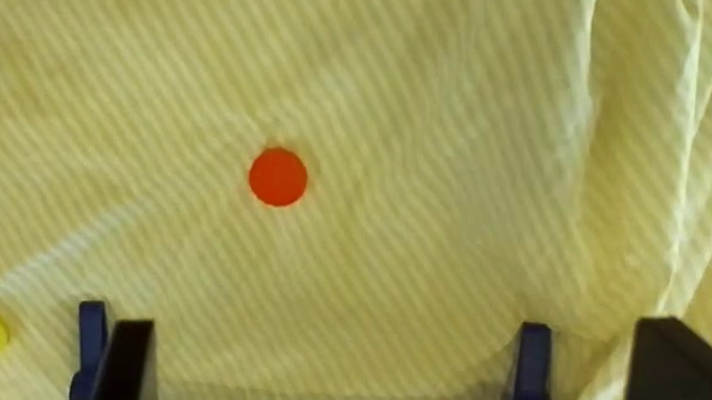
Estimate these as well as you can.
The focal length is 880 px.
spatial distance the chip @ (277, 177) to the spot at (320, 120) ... 1.6 inches.
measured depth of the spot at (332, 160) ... 19.1 inches.
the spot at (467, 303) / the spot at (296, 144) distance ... 5.2 inches.
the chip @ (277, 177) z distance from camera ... 19.2 inches.
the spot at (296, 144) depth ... 19.0 inches.
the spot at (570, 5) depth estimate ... 16.9 inches.
